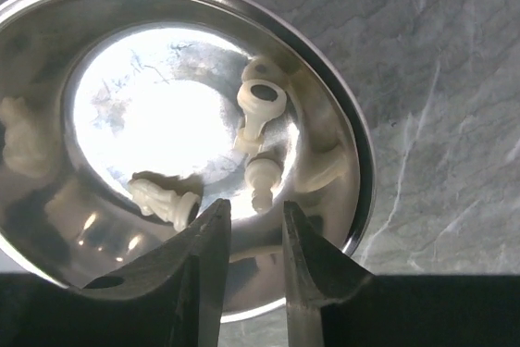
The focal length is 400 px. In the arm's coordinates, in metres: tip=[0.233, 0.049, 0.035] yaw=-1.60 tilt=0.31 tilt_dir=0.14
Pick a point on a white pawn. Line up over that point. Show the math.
White pawn: pixel (264, 172)
Where the gripper would land: (256, 191)
Gap right in the image: about 0.002 m
Gap up in the image: about 0.003 m
Image right, in the arm's axes = (cos(yaw), sin(yaw)) = (cos(-1.60), sin(-1.60)) = (-0.029, -1.000)
Image up, in the arm's axes = (-sin(yaw), cos(yaw)) = (1.000, -0.029)
Move = gap right * image right + gap up * image up = 0.002 * (-0.029, -1.000) + 0.003 * (1.000, -0.029) = (0.003, -0.002) m
Goal = tip + move = (0.233, 0.049) + (0.003, -0.002) = (0.236, 0.047) m
Distance to move = sqrt(0.003^2 + (-0.002)^2) = 0.004 m
Already lined up (within 0.02 m)? 0.004 < 0.02, so yes
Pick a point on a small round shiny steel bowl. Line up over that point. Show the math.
Small round shiny steel bowl: pixel (97, 68)
Where the gripper would land: (256, 191)
Gap right in the image: about -0.060 m
Gap up in the image: about 0.044 m
Image right, in the arm's axes = (cos(yaw), sin(yaw)) = (cos(-1.60), sin(-1.60)) = (-0.029, -1.000)
Image up, in the arm's axes = (-sin(yaw), cos(yaw)) = (1.000, -0.029)
Move = gap right * image right + gap up * image up = -0.060 * (-0.029, -1.000) + 0.044 * (1.000, -0.029) = (0.046, 0.059) m
Goal = tip + move = (0.233, 0.049) + (0.046, 0.059) = (0.279, 0.108) m
Distance to move = sqrt(0.046^2 + 0.059^2) = 0.075 m
Already lined up (within 0.02 m)? 0.075 >= 0.02, so no
